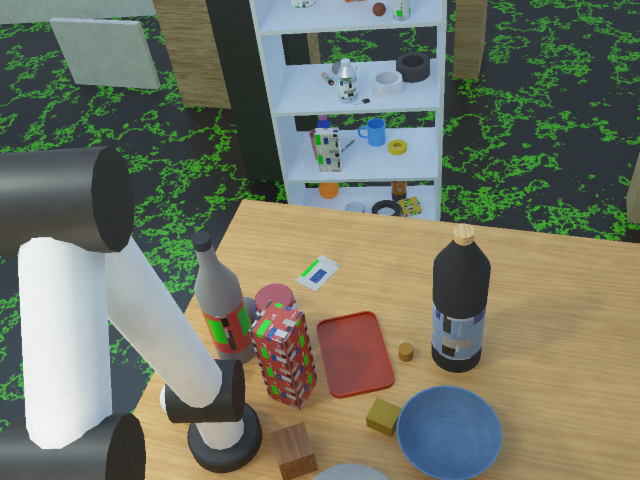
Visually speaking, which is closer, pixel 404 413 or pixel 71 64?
pixel 404 413

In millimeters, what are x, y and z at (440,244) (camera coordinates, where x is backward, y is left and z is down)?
(-1388, -252, 9)

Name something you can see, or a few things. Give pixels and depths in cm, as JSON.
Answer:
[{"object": "box", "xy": [284, 354], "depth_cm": 103.2}, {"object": "tray", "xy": [354, 355], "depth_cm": 121.4}]

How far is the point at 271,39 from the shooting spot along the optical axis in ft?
7.08

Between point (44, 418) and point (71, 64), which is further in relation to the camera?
point (71, 64)

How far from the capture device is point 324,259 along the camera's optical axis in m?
1.39

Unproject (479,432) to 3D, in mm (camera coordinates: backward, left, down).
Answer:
(-1072, -257, 311)

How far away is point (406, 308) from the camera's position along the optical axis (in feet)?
4.20

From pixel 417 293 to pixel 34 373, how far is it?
0.86 meters

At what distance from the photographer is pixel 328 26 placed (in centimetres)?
196.7

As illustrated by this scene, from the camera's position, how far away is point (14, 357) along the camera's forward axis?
236.7cm

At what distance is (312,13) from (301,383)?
130.9cm

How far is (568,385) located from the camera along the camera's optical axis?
112.9 centimetres

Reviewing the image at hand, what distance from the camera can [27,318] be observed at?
55.9 centimetres

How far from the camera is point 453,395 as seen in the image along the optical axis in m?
1.10

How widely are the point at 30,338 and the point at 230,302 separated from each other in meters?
0.56

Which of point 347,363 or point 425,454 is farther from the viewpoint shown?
point 347,363

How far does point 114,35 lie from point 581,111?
7.512ft
